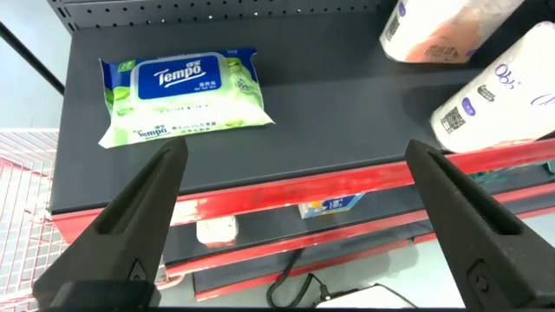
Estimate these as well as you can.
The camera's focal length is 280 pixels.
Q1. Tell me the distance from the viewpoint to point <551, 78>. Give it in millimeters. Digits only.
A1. 251

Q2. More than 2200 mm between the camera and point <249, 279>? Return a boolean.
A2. false

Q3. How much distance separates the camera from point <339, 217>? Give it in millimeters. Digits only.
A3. 730

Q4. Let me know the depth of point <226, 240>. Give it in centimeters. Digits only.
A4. 62.8

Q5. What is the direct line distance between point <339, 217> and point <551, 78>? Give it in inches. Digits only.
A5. 21.1

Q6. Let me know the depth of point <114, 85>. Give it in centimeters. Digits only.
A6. 33.3

